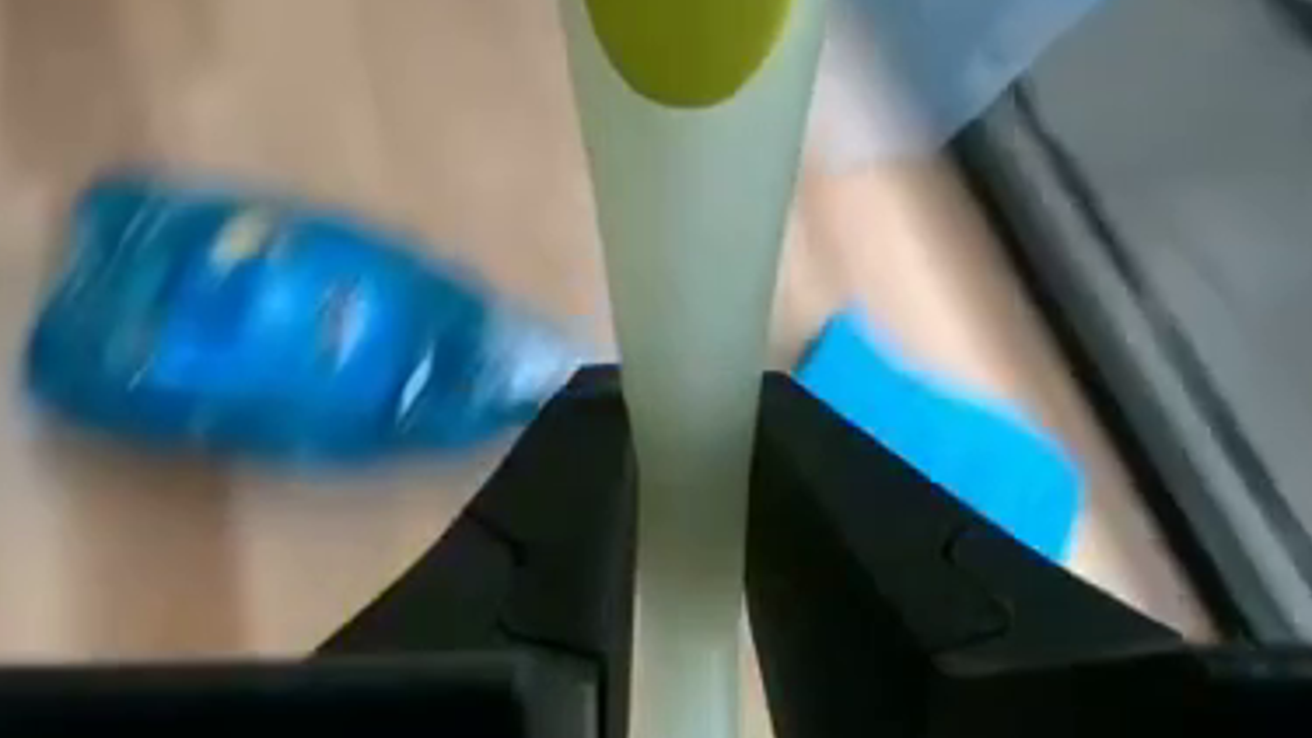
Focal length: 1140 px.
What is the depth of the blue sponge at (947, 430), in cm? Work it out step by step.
Real span ≈ 10.4 cm
Endpoints: (817, 342), (1075, 516)
Apparent span = sqrt((1075 - 817)^2 + (516 - 342)^2) = 311 px
Depth = focal length * real span / apparent span = 1140 * 10.4 / 311 = 38.1 cm
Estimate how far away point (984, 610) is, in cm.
6.2
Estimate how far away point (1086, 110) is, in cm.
230.0
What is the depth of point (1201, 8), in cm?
274.8
